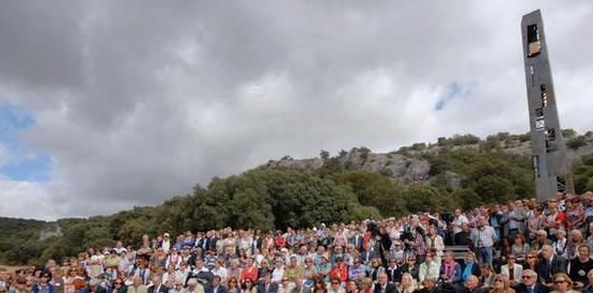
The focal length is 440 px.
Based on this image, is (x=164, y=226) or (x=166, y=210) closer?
(x=164, y=226)

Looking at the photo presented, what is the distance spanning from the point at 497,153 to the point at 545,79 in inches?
2189

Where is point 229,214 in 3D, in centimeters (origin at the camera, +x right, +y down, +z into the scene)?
(-487, 496, 3207)

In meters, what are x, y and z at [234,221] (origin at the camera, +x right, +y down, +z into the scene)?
(-4.50, 5.53, 32.19)

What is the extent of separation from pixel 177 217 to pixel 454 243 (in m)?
27.5

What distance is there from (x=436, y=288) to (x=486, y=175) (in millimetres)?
44577

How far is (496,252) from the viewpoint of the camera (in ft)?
35.0

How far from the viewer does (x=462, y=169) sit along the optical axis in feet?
208

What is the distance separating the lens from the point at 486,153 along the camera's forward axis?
70230 millimetres

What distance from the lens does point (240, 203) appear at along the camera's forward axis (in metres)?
31.9

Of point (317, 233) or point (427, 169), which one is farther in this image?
point (427, 169)

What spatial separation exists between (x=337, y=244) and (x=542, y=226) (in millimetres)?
5975

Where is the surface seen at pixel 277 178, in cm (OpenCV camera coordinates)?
(-156, 263, 3632)

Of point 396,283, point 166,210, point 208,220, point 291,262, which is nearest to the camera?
point 396,283

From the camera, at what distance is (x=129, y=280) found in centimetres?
1166

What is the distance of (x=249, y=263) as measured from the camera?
11.9 meters

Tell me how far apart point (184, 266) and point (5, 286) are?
13.2 feet

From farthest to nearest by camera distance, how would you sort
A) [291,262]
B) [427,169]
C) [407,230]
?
[427,169], [407,230], [291,262]

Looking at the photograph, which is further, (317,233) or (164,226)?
(164,226)

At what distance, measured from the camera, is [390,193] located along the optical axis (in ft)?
158

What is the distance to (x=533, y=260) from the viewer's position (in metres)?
7.51

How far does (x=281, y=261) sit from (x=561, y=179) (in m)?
12.6

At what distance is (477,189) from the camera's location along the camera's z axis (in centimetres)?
4774
